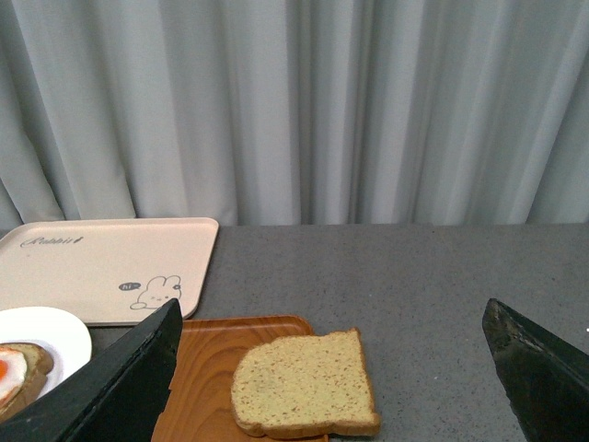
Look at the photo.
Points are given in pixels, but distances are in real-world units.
- distance from pixel 346,140 to pixel 159,409?
- 23.6 inches
- How far is pixel 332,98 to pixel 241,173?
- 8.3 inches
- Give the depth of pixel 159,409 relative to the camera.
- 3.4 inches
- Pixel 332,98 is less than 10 inches from camera, true?
- no
- Which is farther away in this picture, pixel 49,125 or pixel 269,420?
- pixel 49,125
- please estimate depth for pixel 241,173
- 26.7 inches
- is pixel 270,103 further away than 10 inches from cam
- yes
